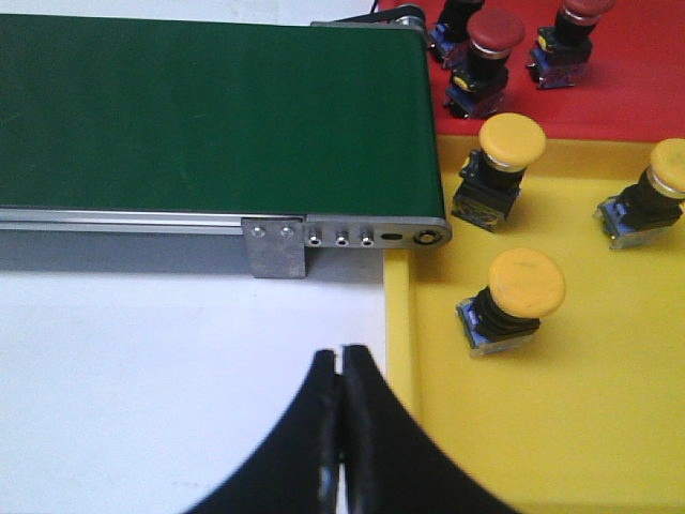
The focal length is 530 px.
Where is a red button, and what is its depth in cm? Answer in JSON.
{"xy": [496, 29], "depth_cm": 34.7}
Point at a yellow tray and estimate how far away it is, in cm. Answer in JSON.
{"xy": [567, 422], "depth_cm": 29.9}
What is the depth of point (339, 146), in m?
0.306
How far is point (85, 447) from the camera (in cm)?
28.4
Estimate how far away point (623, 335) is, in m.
0.326
